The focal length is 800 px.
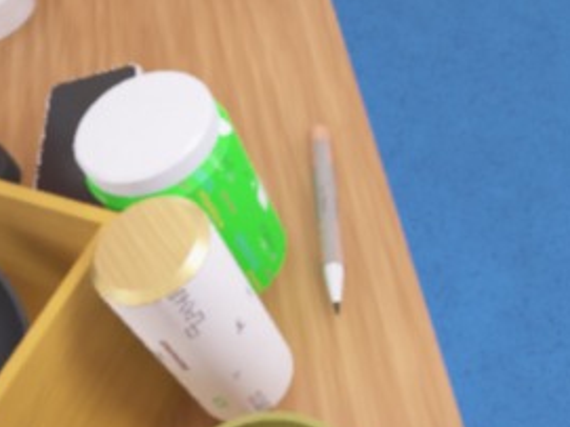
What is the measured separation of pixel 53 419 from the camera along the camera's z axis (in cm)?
36.3

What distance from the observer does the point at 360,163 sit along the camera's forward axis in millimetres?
504

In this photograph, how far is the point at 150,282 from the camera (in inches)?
12.79

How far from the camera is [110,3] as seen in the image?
682 millimetres
